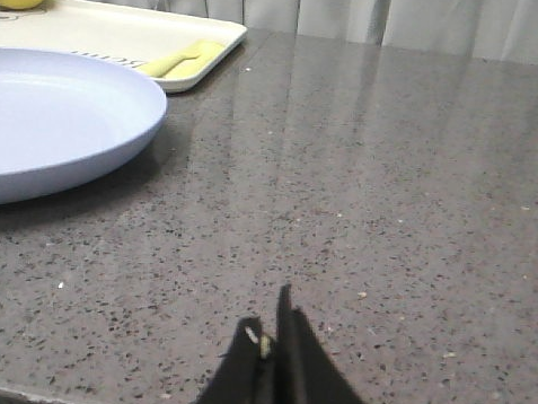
How far ahead of the fingertips is the plate located at (10, 123), measured along the gripper's pointing direction? I need it in inches. Just the number.
Answer:
10.6
Figure out whether the plate located at (10, 123) lies left or right of the hand.
Answer:
left
